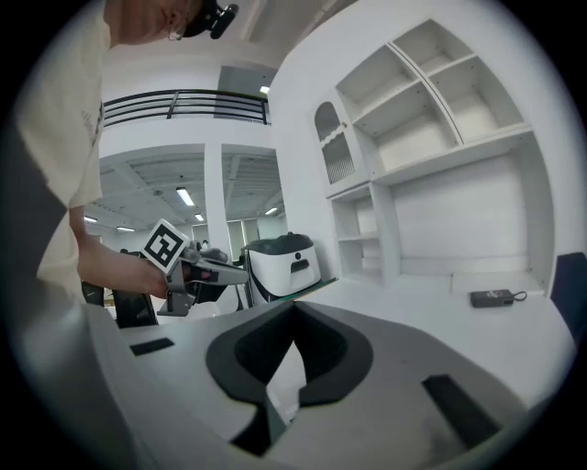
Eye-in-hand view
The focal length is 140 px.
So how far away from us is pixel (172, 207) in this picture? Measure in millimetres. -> 3518 millimetres, roughly.
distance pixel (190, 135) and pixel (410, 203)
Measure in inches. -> approx 92.7 inches
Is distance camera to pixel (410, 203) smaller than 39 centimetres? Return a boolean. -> False
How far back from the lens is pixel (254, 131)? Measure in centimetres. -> Somewhere near 178.9 centimetres.
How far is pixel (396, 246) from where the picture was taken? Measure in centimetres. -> I'd say 65.9 centimetres.
